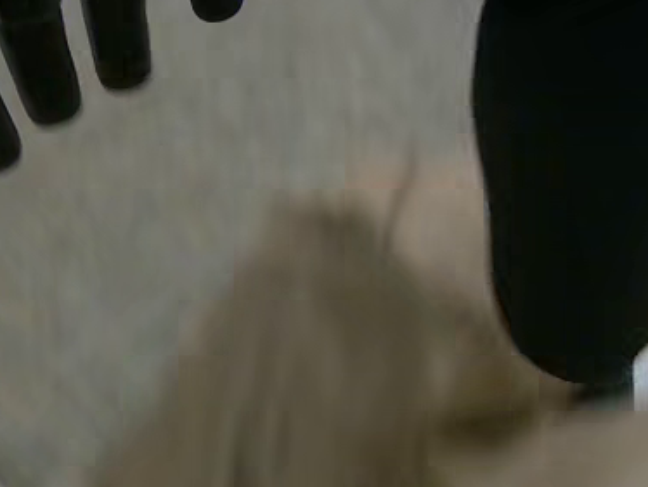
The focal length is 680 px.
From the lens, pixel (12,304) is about 507 millimetres away.
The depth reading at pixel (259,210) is 571 millimetres.
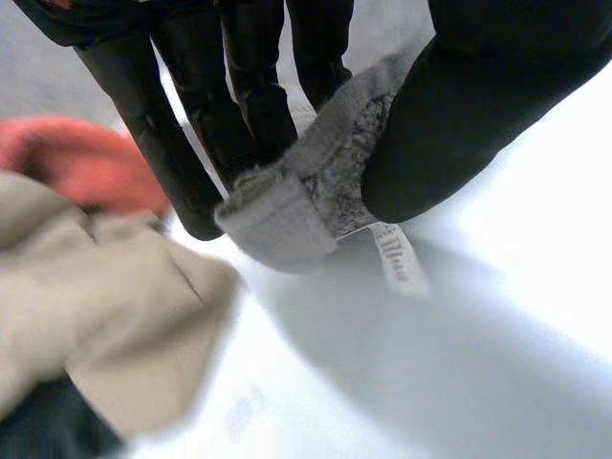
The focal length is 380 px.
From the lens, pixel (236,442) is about 172 millimetres away.
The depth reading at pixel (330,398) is 164 millimetres.
